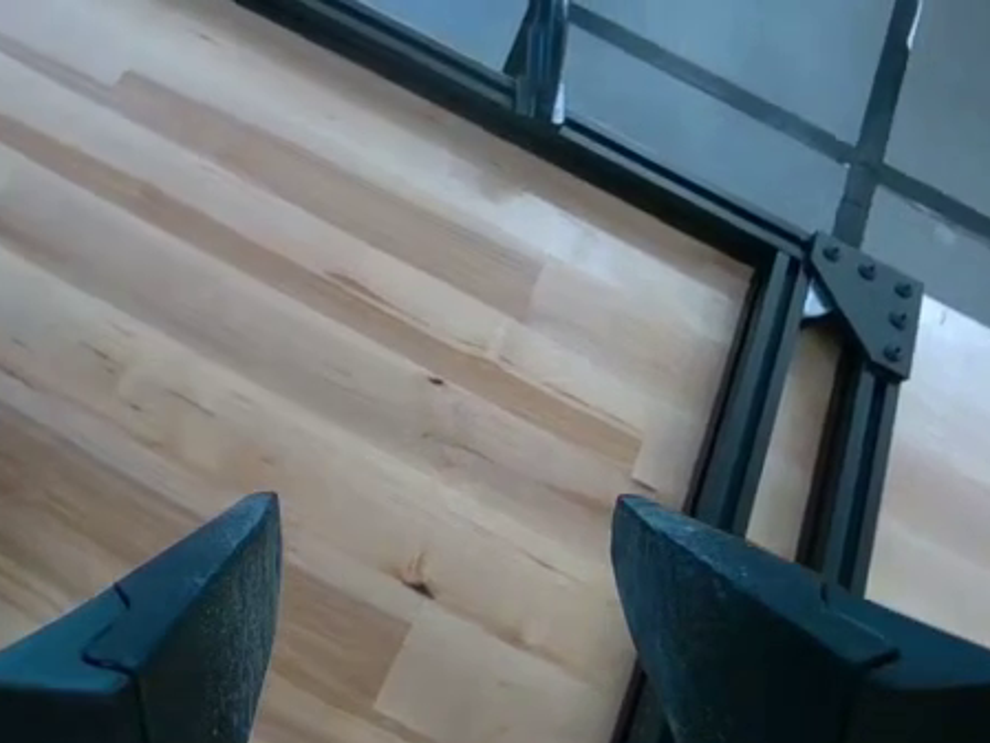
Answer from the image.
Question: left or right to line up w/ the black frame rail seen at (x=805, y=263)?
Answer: Right

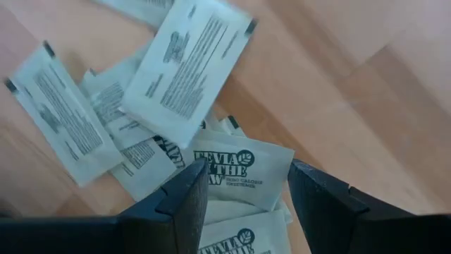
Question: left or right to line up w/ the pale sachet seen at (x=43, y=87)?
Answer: Left

